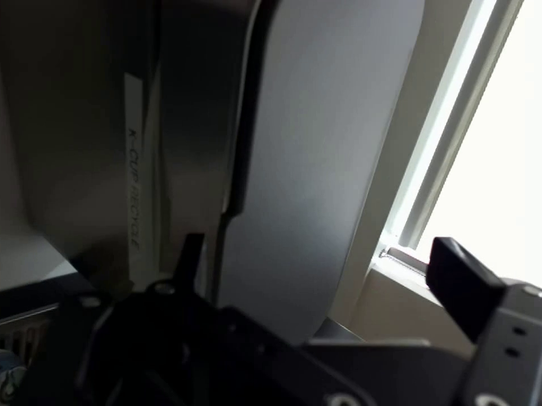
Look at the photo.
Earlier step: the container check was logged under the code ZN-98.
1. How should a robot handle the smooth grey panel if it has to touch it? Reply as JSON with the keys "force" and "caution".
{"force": "gentle", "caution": "avoid scratching the smooth surface"}
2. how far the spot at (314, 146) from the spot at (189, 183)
6 cm
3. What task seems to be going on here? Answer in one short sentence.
The gripper seems to be working close to a labelled metal container, possibly a recycling bin, but the exact task isn't clear.
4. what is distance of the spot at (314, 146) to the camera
18 cm
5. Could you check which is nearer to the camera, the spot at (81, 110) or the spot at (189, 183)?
the spot at (189, 183)
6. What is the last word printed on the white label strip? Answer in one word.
RECYCLE
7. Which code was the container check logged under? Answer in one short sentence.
The container check was logged under the code ZN-98.
